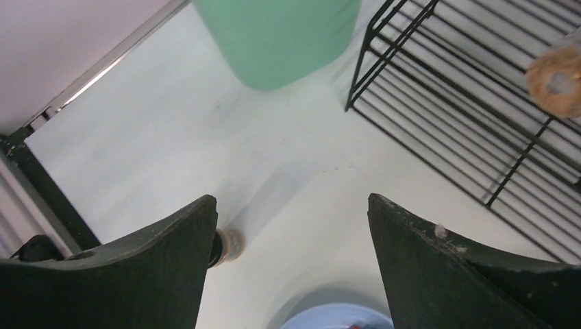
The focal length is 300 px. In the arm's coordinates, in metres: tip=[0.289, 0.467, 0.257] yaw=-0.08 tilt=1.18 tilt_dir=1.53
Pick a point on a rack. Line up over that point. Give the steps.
Rack: pixel (438, 94)
Where the gripper would land: (309, 232)
Error right in the image ≈ 0.180 m
Error up in the image ≈ 0.184 m
Image right, in the arm's axes = (cos(yaw), sin(yaw)) = (cos(-0.08), sin(-0.08)) = (0.997, -0.080)
Image up, in the arm's axes = (-sin(yaw), cos(yaw)) = (0.080, 0.997)
Move = error right × image right + error up × image up = 0.180 × (0.997, -0.080) + 0.184 × (0.080, 0.997) = (0.194, 0.169) m
Goal = tip + move = (0.289, 0.467) + (0.194, 0.169) = (0.483, 0.636) m
Distance to move = √(0.194² + 0.169²) = 0.257 m
Lined up already (within 0.02 m)? 0.257 ≥ 0.02, so no
